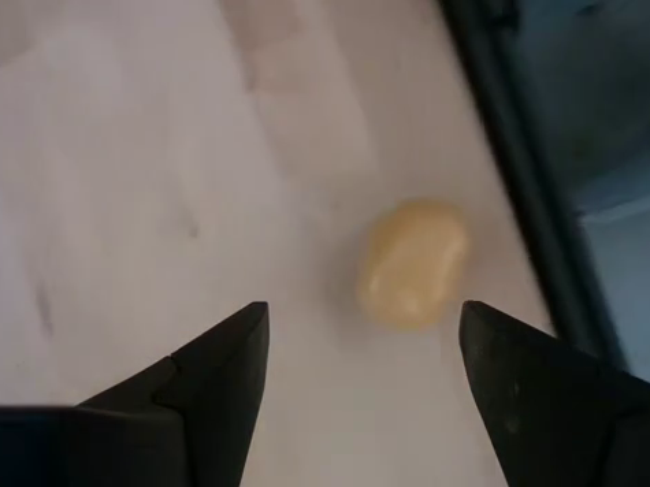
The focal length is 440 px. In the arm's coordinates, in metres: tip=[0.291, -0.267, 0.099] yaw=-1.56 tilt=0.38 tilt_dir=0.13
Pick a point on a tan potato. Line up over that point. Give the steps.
Tan potato: pixel (416, 249)
Where the gripper would land: (347, 295)
Error right in the picture ≈ 0.024 m
Error up in the picture ≈ 0.019 m
Picture right, in the arm's axes = (cos(yaw), sin(yaw)) = (cos(-1.56), sin(-1.56)) = (0.011, -1.000)
Picture up, in the arm's axes = (-sin(yaw), cos(yaw)) = (1.000, 0.011)
Move = error right × picture right + error up × picture up = 0.024 × (0.011, -1.000) + 0.019 × (1.000, 0.011) = (0.019, -0.024) m
Target = tip + move = (0.291, -0.267) + (0.019, -0.024) = (0.310, -0.291) m
Length of the move = √(0.019² + (-0.024)²) = 0.031 m
Already lined up (within 0.02 m)? 0.031 ≥ 0.02, so no
